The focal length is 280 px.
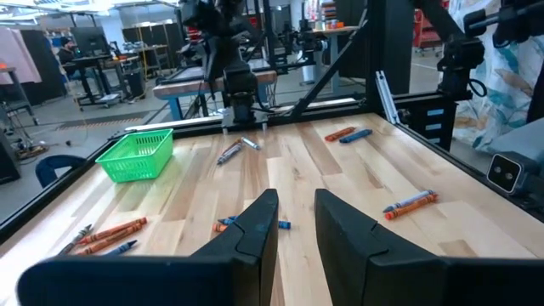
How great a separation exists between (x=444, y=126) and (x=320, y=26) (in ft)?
10.802

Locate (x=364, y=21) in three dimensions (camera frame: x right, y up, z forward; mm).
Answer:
(223, 330, 675)

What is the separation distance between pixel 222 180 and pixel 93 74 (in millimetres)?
5358

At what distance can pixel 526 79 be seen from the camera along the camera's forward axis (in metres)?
1.866

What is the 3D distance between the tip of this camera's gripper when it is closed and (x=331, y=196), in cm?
1.7

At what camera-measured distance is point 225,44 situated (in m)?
0.511

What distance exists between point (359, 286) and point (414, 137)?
0.599m

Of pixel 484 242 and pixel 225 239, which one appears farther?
pixel 484 242

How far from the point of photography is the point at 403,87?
8.227 feet

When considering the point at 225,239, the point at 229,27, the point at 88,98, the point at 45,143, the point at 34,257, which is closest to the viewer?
the point at 225,239

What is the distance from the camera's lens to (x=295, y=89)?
13.583 ft

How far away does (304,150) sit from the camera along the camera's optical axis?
59.5 centimetres

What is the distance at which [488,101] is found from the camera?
2064 millimetres

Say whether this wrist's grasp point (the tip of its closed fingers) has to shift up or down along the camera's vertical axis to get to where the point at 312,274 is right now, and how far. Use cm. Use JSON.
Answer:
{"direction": "down", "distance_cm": 10.9}

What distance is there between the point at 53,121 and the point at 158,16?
237.8 centimetres

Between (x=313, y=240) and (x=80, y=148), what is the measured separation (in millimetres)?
3555

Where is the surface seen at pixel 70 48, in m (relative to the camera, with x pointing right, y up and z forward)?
(-3.133, 1.637, 4.186)

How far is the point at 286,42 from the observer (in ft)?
7.862

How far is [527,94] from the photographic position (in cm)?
189.7

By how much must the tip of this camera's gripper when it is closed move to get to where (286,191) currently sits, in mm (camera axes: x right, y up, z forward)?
(10, -41, 344)

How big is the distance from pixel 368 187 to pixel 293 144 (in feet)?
0.772

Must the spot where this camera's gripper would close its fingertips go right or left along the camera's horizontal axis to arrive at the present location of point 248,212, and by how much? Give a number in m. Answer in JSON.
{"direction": "left", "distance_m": 0.018}

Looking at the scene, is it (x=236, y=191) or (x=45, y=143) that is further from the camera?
(x=45, y=143)

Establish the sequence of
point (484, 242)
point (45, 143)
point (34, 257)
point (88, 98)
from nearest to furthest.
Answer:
point (484, 242) < point (34, 257) < point (45, 143) < point (88, 98)

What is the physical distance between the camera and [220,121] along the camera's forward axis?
0.803 m

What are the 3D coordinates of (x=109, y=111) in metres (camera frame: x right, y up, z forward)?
(-2.731, 0.723, 4.532)

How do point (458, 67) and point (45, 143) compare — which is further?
point (45, 143)
